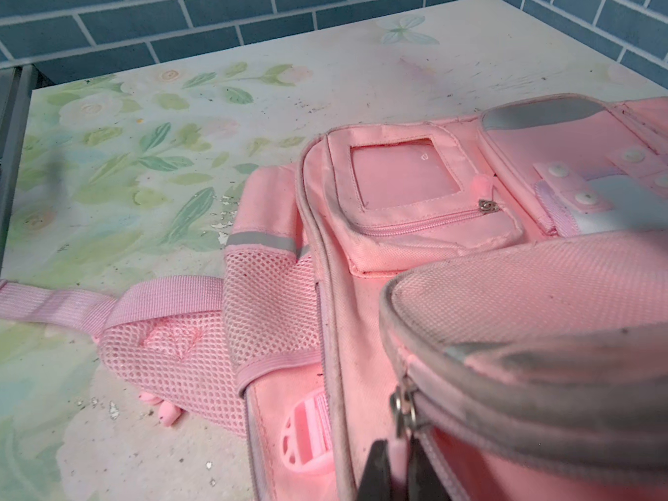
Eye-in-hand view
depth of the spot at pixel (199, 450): 0.202m
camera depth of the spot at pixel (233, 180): 0.346m
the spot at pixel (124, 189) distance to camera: 0.355m
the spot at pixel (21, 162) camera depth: 0.399m
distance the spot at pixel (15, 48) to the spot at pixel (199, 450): 0.561m
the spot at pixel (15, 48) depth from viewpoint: 0.515m
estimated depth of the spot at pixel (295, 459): 0.135m
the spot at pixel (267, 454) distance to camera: 0.142m
